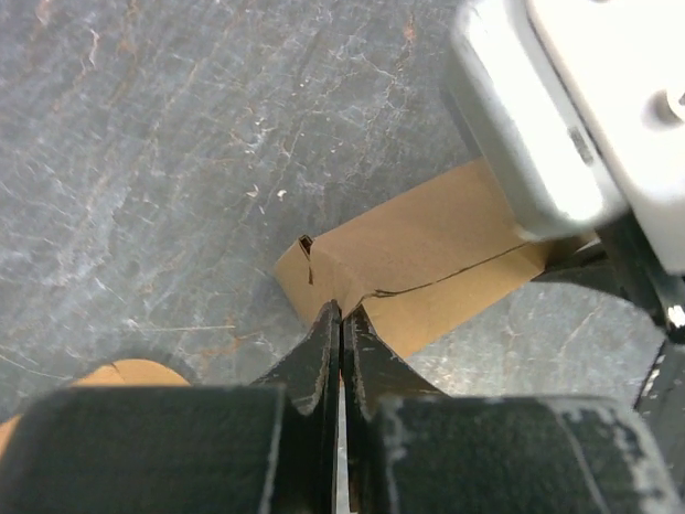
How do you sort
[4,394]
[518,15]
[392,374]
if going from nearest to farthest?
[518,15] < [392,374] < [4,394]

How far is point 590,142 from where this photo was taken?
6.1 cm

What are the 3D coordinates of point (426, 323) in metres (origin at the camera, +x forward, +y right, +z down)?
(0.169, 0.033, 0.026)

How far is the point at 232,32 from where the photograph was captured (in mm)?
431

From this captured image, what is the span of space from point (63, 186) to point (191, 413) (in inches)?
16.07

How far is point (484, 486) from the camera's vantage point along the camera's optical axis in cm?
3.0

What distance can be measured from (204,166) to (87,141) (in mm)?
104

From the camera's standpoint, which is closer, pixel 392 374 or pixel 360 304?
pixel 392 374

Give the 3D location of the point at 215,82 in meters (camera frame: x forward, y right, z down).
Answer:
(0.412, -0.121, -0.167)

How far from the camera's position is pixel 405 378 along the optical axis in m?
0.09

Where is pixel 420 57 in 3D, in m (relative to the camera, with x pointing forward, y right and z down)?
(0.446, 0.081, -0.207)

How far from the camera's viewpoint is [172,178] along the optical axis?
37.9cm

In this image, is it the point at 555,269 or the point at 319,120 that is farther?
the point at 319,120

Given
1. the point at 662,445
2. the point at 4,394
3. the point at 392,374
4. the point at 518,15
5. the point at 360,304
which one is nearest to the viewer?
the point at 518,15

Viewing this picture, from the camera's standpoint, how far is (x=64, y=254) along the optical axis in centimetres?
35.0

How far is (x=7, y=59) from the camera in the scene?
0.40 m

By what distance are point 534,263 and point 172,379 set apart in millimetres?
252

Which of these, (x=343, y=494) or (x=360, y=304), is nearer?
(x=343, y=494)

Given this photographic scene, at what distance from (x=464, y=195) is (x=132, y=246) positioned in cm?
28.9

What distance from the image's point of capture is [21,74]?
39.3cm

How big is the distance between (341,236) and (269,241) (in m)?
0.23

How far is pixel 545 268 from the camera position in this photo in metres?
0.19
